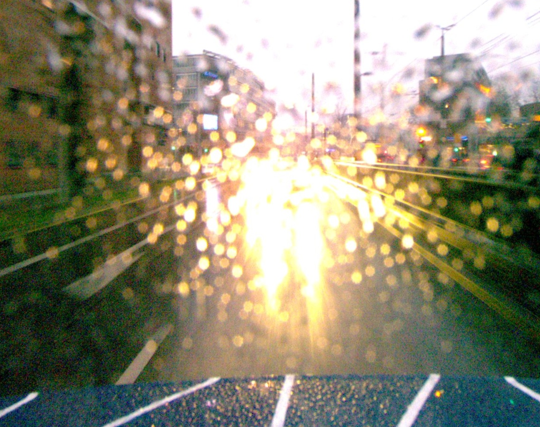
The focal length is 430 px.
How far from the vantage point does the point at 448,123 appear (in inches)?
1610

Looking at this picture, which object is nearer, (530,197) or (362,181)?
(530,197)

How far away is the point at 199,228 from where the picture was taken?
34.6ft

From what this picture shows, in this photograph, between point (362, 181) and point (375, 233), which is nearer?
point (375, 233)

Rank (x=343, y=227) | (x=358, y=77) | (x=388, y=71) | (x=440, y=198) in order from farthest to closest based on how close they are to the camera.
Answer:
1. (x=358, y=77)
2. (x=388, y=71)
3. (x=343, y=227)
4. (x=440, y=198)

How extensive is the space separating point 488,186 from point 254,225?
47.6 ft

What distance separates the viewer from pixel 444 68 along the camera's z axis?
133ft

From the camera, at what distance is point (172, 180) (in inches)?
1143

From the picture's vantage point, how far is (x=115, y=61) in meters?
31.1

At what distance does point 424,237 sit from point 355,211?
14.6 feet

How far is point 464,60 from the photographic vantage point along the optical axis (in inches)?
673

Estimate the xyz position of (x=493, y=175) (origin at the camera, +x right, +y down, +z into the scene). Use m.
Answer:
(13.19, -2.27, 24.33)

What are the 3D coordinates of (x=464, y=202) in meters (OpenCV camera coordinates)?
(2.79, -0.17, 5.98)

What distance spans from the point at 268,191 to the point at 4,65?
10.2 metres

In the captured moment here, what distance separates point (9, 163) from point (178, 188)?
8.97 metres

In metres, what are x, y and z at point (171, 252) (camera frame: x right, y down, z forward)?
(-1.77, 0.66, 8.13)

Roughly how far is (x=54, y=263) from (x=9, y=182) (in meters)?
9.63

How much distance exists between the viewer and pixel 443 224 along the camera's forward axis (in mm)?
6995

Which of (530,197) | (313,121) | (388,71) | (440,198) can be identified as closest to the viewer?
(530,197)

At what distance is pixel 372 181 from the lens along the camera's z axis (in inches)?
514

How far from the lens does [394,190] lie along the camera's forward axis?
1023cm

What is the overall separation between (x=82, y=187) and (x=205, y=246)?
15823 mm

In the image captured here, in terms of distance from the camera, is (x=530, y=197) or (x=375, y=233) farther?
(x=375, y=233)
